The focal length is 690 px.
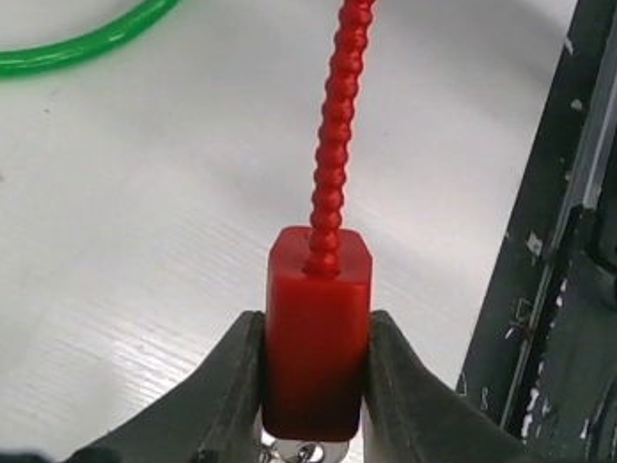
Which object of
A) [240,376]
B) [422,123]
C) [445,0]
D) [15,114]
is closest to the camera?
[240,376]

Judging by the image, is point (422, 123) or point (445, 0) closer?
point (422, 123)

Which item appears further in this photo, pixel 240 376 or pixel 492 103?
pixel 492 103

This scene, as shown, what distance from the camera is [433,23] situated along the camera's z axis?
41.0 cm

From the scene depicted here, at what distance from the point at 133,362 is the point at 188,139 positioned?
10.8 cm

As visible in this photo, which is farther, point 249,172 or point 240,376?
point 249,172

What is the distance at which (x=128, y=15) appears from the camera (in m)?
0.328

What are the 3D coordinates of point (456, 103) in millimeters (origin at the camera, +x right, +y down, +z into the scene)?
(87, -74, 400)

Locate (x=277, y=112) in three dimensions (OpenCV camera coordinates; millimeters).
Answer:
(-16, -61, 354)

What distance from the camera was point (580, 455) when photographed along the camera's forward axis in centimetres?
36.6

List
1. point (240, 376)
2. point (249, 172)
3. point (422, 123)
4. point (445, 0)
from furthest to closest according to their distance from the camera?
point (445, 0) > point (422, 123) > point (249, 172) > point (240, 376)

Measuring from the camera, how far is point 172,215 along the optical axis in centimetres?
31.9

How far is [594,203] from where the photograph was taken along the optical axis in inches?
16.49

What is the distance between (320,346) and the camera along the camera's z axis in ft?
0.380

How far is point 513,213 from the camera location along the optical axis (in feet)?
1.369

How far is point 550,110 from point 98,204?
30.0 cm

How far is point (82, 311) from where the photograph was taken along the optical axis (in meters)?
0.294

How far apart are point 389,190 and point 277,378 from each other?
0.259 m

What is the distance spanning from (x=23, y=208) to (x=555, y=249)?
29.8cm

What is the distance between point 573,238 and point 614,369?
79 mm

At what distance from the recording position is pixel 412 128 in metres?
0.384

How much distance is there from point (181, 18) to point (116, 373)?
0.580ft

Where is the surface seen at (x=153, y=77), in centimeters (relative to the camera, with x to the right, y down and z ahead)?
(-7.5, -7.4, 33.4)
